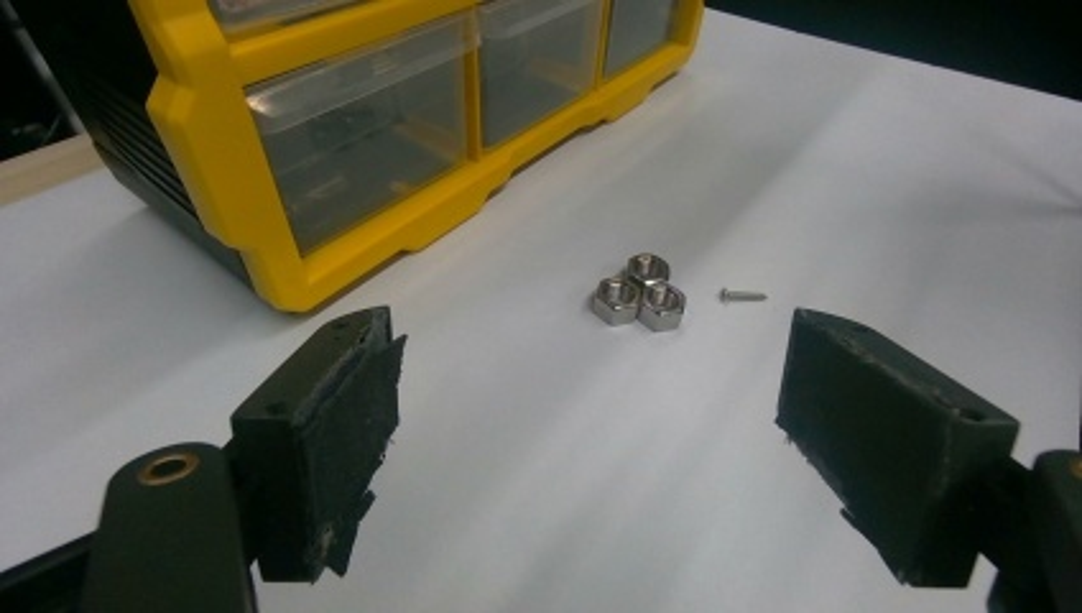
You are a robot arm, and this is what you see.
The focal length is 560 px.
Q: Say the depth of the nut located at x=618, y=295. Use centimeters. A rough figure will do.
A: 26 centimeters
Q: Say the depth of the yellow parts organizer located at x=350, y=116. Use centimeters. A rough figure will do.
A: 23 centimeters
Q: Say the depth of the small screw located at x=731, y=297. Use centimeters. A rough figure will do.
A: 28 centimeters
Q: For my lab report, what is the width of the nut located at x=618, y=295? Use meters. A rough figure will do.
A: 0.02 meters
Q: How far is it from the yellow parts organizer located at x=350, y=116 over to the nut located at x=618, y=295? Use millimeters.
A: 143 millimeters
